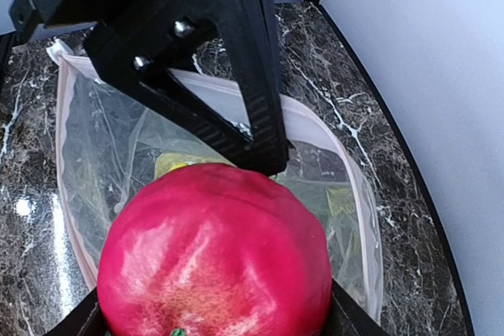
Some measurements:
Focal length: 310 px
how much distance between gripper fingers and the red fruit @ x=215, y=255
About 3.5 centimetres.
